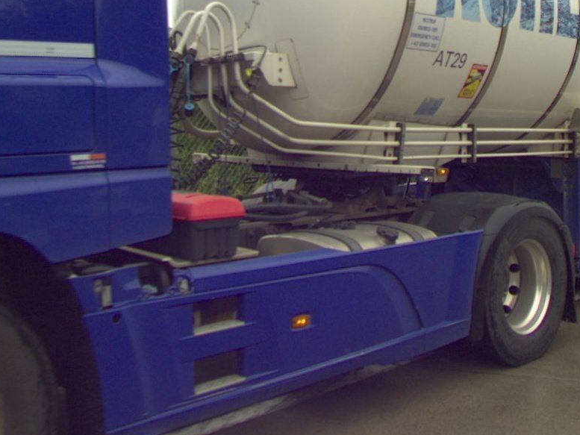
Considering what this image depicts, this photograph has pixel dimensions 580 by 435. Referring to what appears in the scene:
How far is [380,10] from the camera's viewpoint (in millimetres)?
4070

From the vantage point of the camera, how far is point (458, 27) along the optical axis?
14.7ft

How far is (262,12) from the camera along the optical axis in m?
4.27

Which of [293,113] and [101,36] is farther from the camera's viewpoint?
[293,113]

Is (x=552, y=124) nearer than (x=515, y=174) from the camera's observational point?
Yes

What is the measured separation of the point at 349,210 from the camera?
4.71 m

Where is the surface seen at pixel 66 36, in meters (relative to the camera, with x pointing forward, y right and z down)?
(2.64, -0.81, -0.63)

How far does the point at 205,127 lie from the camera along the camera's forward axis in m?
5.23

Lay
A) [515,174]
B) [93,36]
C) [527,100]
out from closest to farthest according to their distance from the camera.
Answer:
1. [93,36]
2. [527,100]
3. [515,174]

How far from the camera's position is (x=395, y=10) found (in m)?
4.10

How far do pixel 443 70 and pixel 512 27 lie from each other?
71 cm

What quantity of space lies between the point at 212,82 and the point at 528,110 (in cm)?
257

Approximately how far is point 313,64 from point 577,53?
8.06 ft

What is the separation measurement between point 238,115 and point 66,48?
55.9 inches

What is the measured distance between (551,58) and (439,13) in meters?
1.43

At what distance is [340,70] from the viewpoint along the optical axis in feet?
13.8

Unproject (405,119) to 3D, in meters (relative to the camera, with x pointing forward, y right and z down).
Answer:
(4.56, 0.72, -0.58)

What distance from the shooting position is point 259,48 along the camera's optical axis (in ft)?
13.5

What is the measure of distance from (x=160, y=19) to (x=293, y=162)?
7.47 feet

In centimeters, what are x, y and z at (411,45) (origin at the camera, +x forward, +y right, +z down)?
(430, 73, -97)

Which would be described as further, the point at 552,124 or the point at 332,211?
the point at 552,124

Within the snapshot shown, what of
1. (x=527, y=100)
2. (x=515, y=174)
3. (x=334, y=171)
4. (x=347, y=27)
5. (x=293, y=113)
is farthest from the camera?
(x=515, y=174)

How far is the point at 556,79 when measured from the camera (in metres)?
5.51
